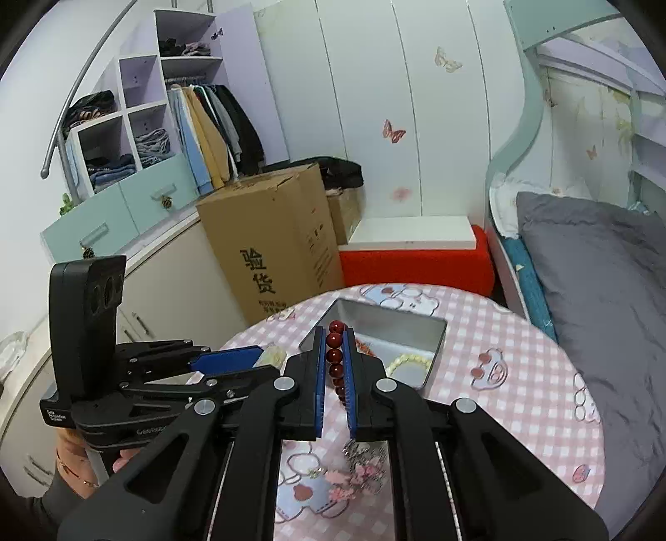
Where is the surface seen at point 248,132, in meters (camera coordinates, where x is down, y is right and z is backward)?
(-0.739, -0.451, -1.188)

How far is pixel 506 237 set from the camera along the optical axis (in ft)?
3.10

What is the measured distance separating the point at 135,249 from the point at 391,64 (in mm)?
1416

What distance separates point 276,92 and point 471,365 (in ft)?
5.04

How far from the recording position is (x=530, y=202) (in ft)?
2.85

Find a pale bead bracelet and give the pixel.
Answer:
(411,360)

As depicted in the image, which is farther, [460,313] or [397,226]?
[397,226]

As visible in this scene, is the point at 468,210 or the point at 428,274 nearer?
the point at 428,274

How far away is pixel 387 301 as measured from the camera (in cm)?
39.5

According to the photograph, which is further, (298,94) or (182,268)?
(298,94)

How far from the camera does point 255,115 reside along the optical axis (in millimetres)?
1221

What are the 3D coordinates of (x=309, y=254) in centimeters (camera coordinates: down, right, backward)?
(-6.0, -8.4, -94.2)

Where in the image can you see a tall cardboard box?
(275, 244)

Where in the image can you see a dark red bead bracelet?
(334, 356)

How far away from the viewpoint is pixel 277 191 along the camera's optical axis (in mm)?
761

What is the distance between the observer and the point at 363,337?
346mm

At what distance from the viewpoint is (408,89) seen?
3.284 feet

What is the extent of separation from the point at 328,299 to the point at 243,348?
0.26 meters

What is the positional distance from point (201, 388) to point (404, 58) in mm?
1421

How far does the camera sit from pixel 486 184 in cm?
113.9
